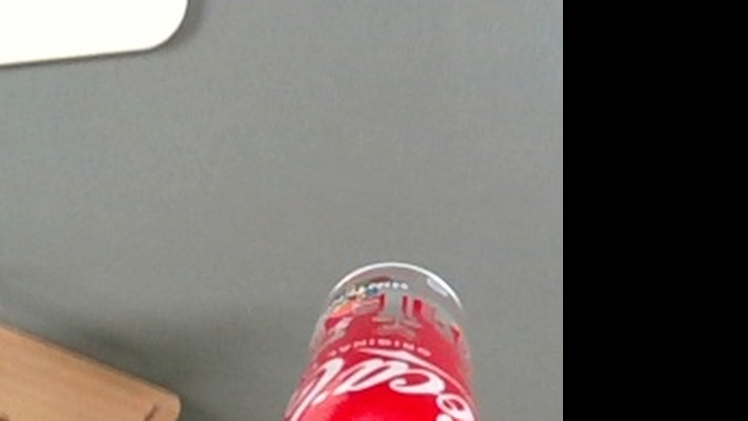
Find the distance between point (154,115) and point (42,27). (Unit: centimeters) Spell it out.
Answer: eight centimetres
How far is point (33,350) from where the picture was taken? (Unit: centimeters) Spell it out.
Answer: fifty-nine centimetres
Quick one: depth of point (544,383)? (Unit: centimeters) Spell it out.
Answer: fifty-eight centimetres
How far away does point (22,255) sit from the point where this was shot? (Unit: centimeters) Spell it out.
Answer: sixty centimetres
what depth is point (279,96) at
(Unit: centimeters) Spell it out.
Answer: fifty-six centimetres
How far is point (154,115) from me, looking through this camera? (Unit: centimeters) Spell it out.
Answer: fifty-seven centimetres
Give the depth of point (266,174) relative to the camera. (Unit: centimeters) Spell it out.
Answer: fifty-seven centimetres
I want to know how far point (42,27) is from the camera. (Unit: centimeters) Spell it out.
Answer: fifty-seven centimetres
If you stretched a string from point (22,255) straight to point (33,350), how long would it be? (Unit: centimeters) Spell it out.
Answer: seven centimetres
